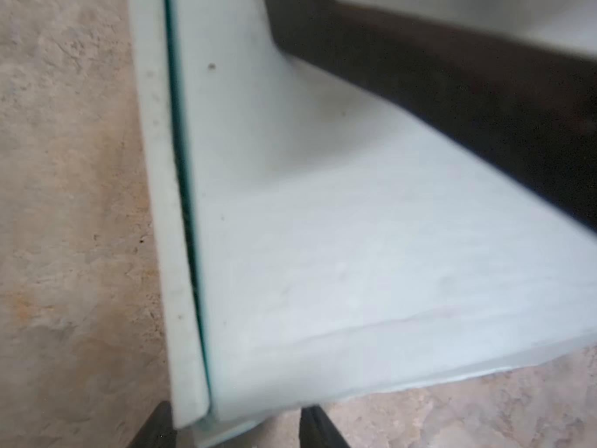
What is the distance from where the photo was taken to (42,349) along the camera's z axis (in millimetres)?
72

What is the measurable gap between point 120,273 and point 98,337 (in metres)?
0.020

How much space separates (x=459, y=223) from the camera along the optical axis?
0.082m

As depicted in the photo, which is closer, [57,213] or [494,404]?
[57,213]

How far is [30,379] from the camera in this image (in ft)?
0.228

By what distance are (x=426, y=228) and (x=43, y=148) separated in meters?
0.110

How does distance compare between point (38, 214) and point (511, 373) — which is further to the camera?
point (511, 373)

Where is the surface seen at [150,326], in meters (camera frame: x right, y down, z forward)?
(-0.048, 0.031, 0.086)

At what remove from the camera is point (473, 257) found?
3.23 inches

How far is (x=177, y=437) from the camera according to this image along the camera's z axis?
0.284ft

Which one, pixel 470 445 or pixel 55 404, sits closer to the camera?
pixel 55 404

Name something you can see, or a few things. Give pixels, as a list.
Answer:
- mint paper box [331,241]

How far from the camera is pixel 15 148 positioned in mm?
74

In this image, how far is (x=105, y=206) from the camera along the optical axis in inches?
3.29

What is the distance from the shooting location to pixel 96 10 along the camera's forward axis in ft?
0.289

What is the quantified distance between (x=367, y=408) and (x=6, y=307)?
131mm

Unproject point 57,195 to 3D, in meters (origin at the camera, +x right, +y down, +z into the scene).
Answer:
(-0.074, -0.009, 0.078)

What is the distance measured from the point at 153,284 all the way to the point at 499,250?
0.096m
